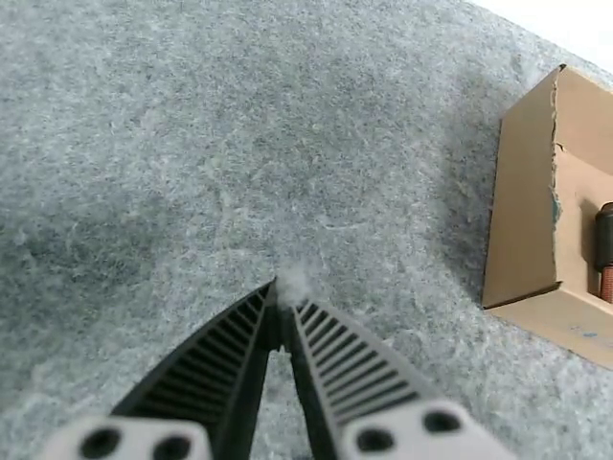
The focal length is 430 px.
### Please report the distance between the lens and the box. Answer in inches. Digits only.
9.2

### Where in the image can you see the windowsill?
Not visible.

